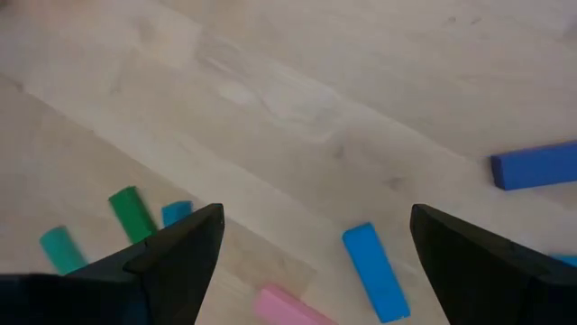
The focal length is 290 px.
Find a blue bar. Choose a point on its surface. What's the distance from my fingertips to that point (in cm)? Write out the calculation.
Where the fingertips would meet: at (317, 214), depth ≈ 10.9 cm
Blue bar: at (374, 272), depth ≈ 22.5 cm
Forward = object depth − fingertip depth = 22.5 − 10.9 = 11.6 cm
Right of the fingertips ≈ 5.5 cm
Down from the fingertips ≈ 6.4 cm
Straight-line distance = √(forward² + right² + down²) = √(11.6² + 5.5² + 6.4²) = 14.3 cm
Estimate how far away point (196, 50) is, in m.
0.26
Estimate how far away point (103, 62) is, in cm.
28.0
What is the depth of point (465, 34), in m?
0.21
